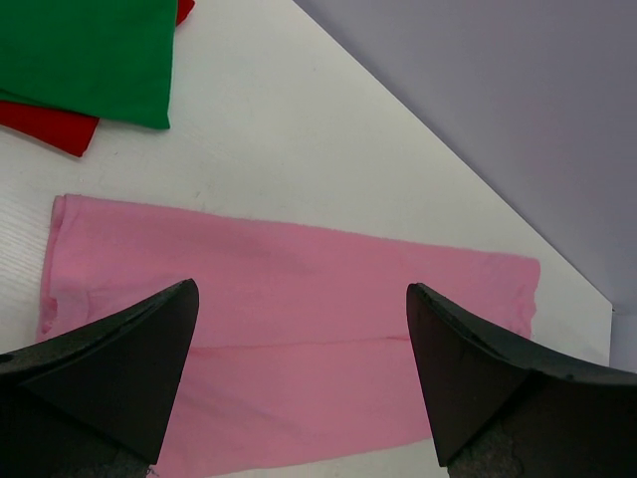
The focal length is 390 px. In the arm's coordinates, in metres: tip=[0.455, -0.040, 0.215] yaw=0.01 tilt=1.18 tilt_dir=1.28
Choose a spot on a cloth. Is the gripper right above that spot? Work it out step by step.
Cloth: at (302, 375)
Where the gripper would land: (167, 305)
Gap right in the image ≈ 0.128 m
Gap up in the image ≈ -0.061 m
Image right, in the arm's axes = (cos(yaw), sin(yaw)) = (cos(0.01), sin(0.01)) = (1.000, 0.010)
Image up, in the arm's axes = (-sin(yaw), cos(yaw)) = (-0.010, 1.000)
Move = gap right * image right + gap up * image up = 0.128 * (1.000, 0.010) + (-0.061) * (-0.010, 1.000) = (0.129, -0.060) m
New position = tip + move = (0.455, -0.040) + (0.129, -0.060) = (0.584, -0.100) m
Length of the move = sqrt(0.129^2 + (-0.060)^2) = 0.142 m
Lined up (within 0.02 m)? 0.142 >= 0.02, so no
